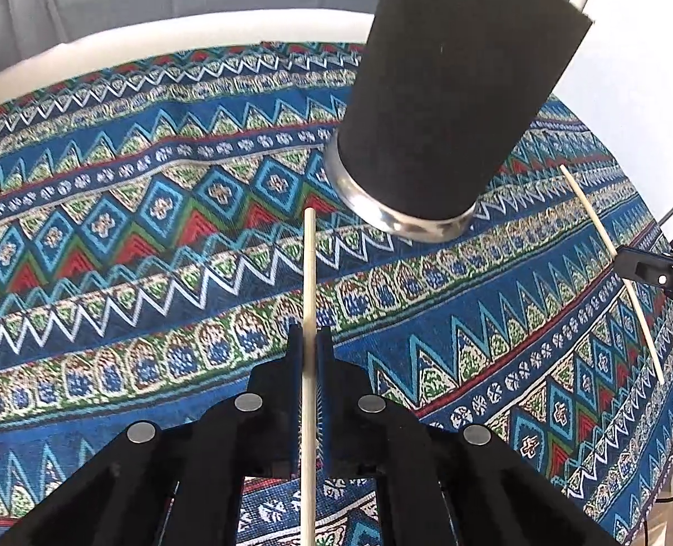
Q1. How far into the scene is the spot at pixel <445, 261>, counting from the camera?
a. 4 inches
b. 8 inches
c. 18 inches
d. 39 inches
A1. b

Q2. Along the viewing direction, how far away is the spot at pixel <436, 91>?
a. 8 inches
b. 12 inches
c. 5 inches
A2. c

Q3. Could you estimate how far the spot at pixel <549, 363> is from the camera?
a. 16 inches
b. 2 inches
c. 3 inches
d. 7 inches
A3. d

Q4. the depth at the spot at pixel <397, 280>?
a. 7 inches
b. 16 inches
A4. a

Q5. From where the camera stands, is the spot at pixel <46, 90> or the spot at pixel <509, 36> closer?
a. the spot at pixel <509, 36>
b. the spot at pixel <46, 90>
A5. a

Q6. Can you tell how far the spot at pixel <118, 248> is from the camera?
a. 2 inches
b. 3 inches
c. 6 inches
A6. c

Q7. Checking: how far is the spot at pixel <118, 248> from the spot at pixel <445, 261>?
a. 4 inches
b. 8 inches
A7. b

